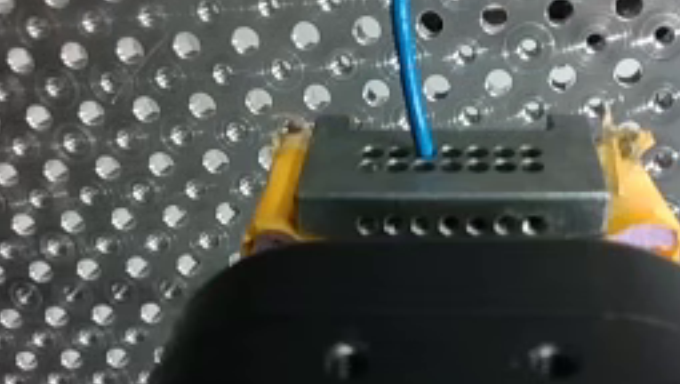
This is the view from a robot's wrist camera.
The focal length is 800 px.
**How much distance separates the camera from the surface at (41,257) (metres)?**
0.318

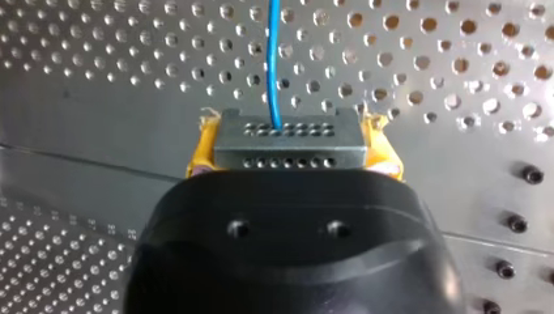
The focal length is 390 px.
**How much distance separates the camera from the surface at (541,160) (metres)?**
0.214

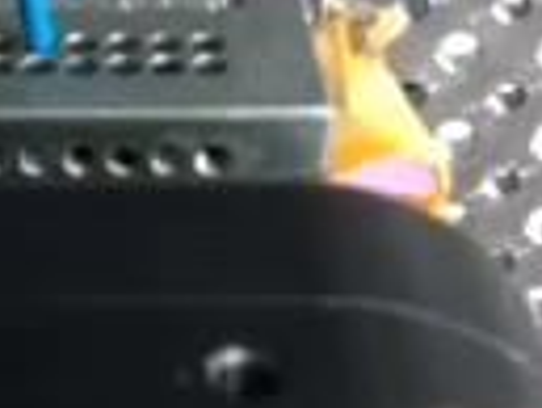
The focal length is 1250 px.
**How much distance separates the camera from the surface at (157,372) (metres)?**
0.078

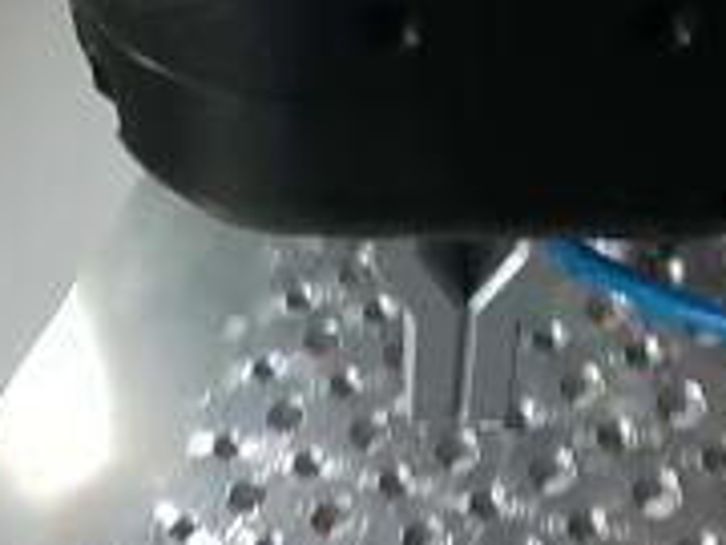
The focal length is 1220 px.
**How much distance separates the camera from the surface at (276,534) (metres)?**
0.243

